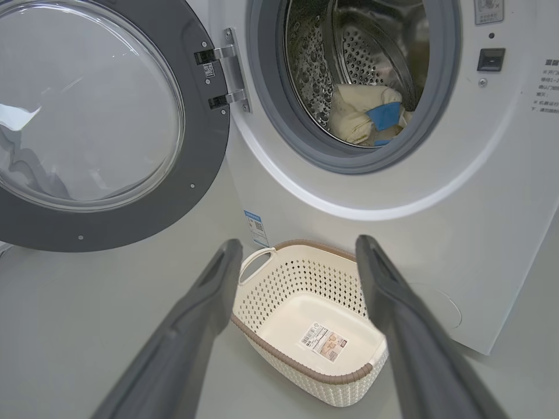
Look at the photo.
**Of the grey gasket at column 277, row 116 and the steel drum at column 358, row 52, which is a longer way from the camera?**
The steel drum.

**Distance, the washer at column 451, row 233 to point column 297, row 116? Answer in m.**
0.330 m.

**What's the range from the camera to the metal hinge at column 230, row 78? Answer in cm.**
50.8 cm.

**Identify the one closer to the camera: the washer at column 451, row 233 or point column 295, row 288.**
The washer at column 451, row 233.

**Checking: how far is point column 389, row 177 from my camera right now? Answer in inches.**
16.3 in.

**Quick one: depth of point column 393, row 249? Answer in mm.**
456 mm.

